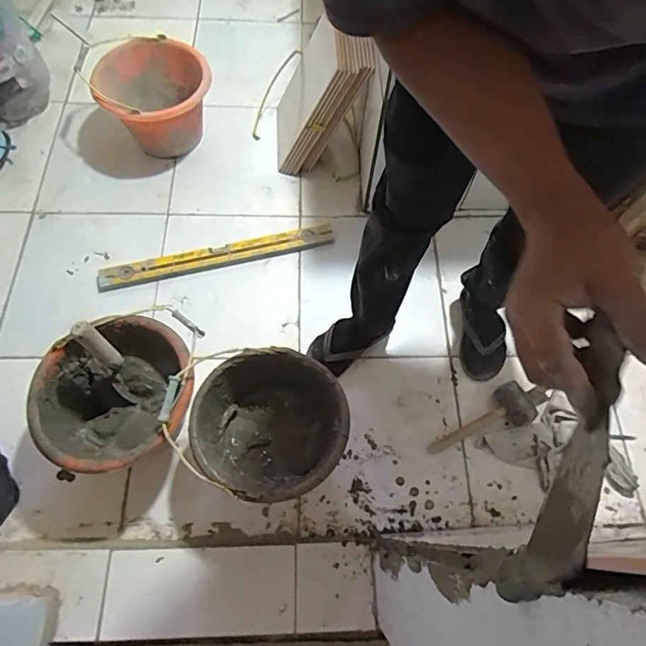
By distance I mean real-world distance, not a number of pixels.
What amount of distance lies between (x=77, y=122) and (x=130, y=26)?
47.1 cm

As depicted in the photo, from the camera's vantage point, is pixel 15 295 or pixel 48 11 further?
pixel 48 11

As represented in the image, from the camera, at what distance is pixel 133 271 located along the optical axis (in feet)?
3.79

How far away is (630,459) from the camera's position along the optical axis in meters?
1.02

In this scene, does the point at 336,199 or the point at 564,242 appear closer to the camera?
the point at 564,242

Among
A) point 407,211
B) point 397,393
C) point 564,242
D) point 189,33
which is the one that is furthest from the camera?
point 189,33

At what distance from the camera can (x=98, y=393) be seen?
95.2cm

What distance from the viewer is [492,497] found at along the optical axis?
97.5 centimetres

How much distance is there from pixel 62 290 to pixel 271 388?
59.3cm

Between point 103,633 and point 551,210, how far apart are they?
97.7 centimetres

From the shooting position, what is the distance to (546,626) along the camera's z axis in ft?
0.76

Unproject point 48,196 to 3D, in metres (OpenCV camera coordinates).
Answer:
(-0.751, -0.345, 1.276)

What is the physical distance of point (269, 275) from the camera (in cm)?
119.7

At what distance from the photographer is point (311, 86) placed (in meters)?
1.30

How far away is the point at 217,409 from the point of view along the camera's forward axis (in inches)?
36.46

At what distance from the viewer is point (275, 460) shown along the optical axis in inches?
37.54

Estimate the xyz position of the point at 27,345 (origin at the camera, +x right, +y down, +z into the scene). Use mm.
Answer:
(-699, 54, 1107)

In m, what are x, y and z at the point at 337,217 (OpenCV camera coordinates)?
(0.039, -0.285, 1.255)

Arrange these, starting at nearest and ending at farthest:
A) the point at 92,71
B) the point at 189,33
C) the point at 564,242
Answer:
the point at 564,242 < the point at 92,71 < the point at 189,33

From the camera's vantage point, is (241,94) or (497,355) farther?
(241,94)

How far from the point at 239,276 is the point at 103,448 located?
0.51 meters

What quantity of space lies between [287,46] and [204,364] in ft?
4.28

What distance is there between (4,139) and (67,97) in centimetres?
23.9
